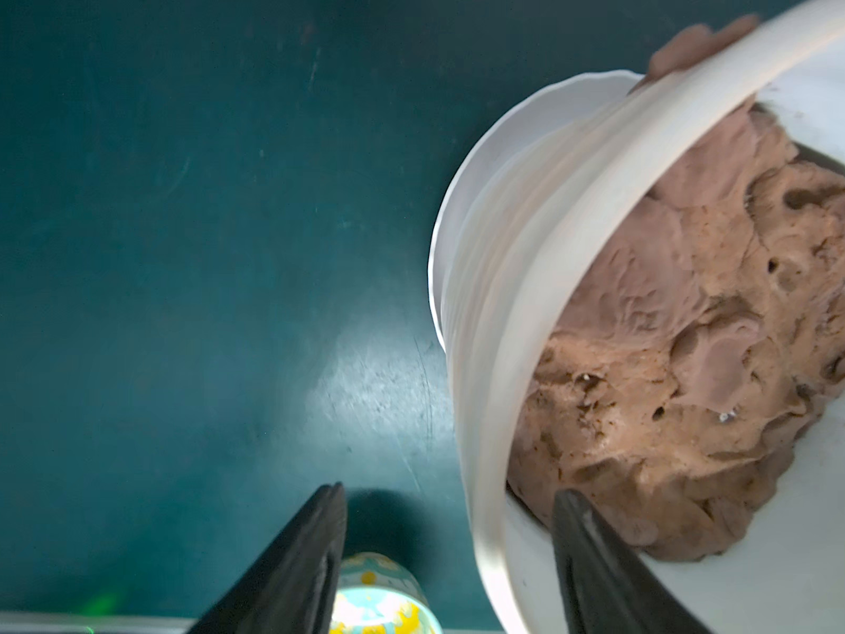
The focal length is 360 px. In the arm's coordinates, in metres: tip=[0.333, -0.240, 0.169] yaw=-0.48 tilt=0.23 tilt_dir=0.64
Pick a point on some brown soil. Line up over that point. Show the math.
Brown soil: at (717, 331)
Where the gripper would land: (427, 325)
Gap right in the picture ≈ 0.104 m
Gap up in the picture ≈ 0.032 m
Picture right, in the arm's axes = (cos(yaw), sin(yaw)) = (cos(-0.48), sin(-0.48)) = (0.887, -0.462)
Picture up, in the arm's axes = (-sin(yaw), cos(yaw)) = (0.462, 0.887)
Move = gap right × picture right + gap up × picture up = 0.104 × (0.887, -0.462) + 0.032 × (0.462, 0.887) = (0.107, -0.020) m
Target = tip + move = (0.333, -0.240) + (0.107, -0.020) = (0.440, -0.260) m
Distance to move = √(0.107² + (-0.020)²) = 0.109 m
Already lined up (within 0.02 m)? 0.109 ≥ 0.02, so no
